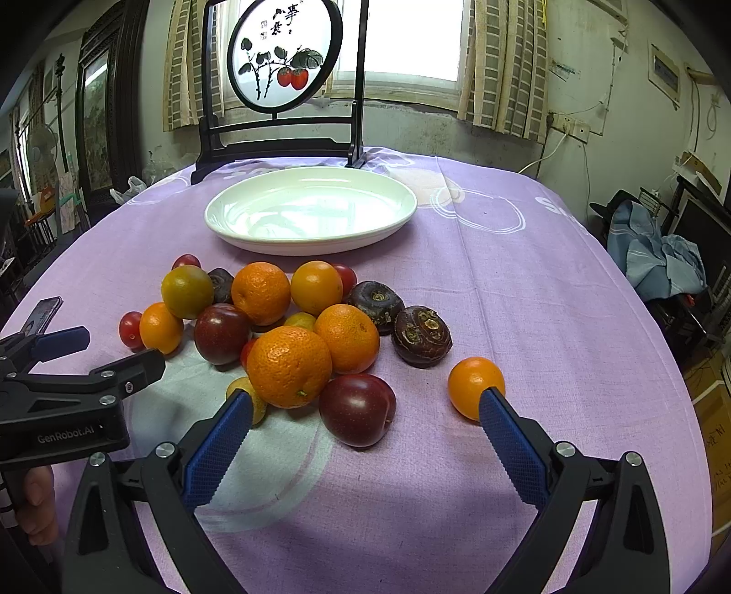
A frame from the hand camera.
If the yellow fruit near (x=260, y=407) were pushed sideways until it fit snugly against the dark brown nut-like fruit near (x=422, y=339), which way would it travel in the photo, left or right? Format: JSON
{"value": "right"}

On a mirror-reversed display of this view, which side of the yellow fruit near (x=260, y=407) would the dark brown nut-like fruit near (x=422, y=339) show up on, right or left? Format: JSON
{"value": "left"}

